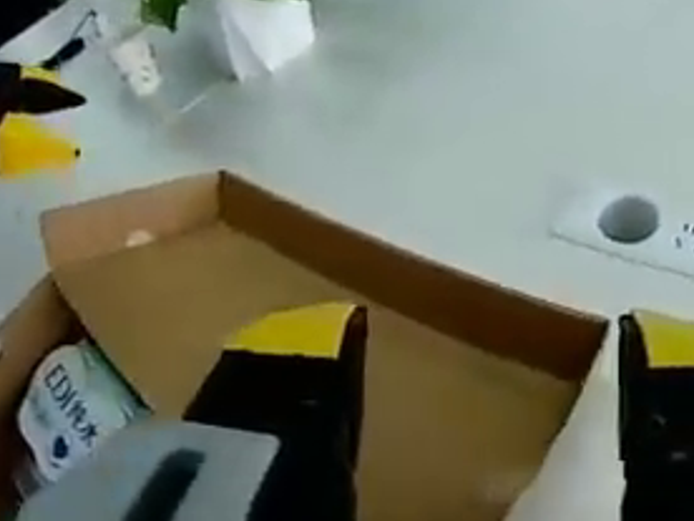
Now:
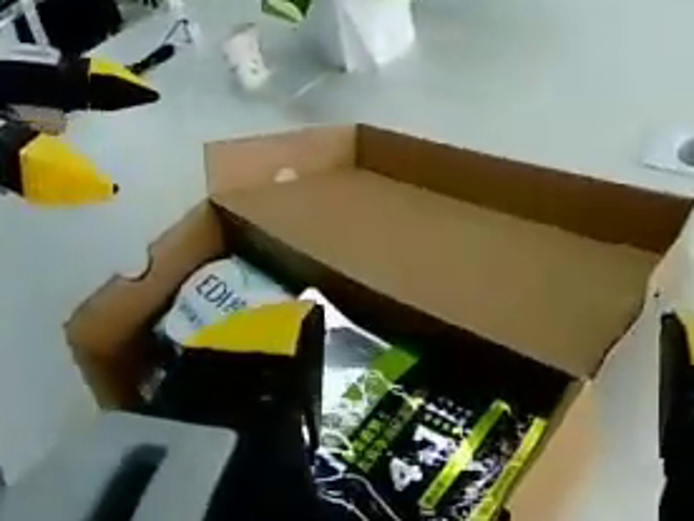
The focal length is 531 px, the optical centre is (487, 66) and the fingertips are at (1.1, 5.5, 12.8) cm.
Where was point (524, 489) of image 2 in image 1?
out of view
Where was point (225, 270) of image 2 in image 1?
[70, 360]
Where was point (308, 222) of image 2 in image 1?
[149, 310]
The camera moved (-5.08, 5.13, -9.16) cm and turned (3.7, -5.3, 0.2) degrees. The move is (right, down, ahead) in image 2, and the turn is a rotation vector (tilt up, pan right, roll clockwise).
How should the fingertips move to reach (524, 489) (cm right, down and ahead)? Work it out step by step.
Same point in image 1: out of view, so can't triangulate
Depth ≈ 14.2 cm
Right of the camera ≈ 1.3 cm
Down from the camera ≈ 14.8 cm
From the fingertips = (right, down, depth) − fingertips = (1.3, 14.8, 14.2) − (1.1, 5.5, 12.8) = (0.2, 9.3, 1.4) cm
Is that point where the fingertips would close? no
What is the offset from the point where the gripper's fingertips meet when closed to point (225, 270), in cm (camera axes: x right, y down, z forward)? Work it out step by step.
Same point in image 1: (70, 360)
Lens distortion: too large to triangulate
Depth ≈ 30.4 cm
Right of the camera ≈ -17.5 cm
Down from the camera ≈ 13.6 cm
From the fingertips = (right, down, depth) − fingertips = (-17.5, 13.6, 30.4) − (1.1, 5.5, 12.8) = (-18.6, 8.1, 17.6) cm
Is that point where the fingertips would close? no
